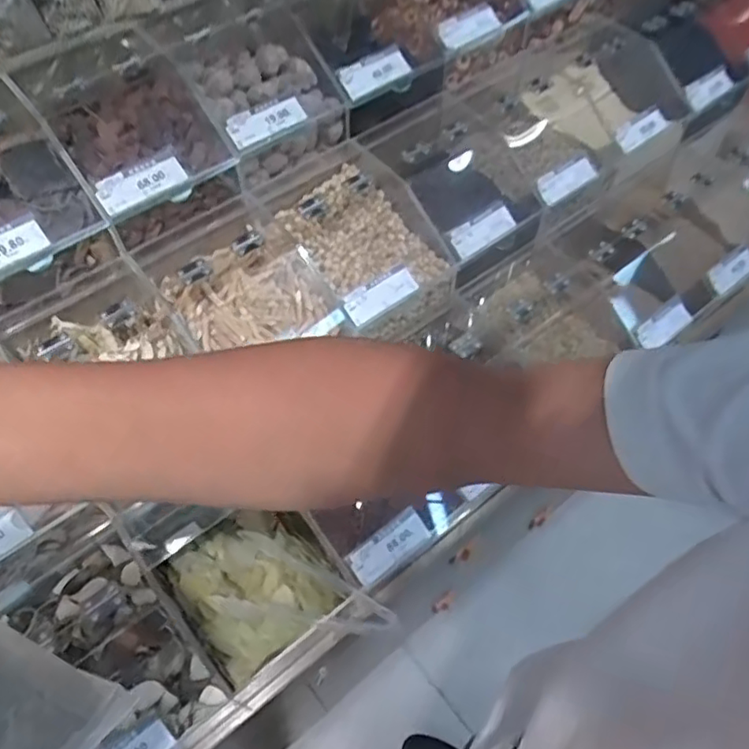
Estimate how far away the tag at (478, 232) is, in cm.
82.4
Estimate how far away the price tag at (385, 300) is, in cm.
76.7
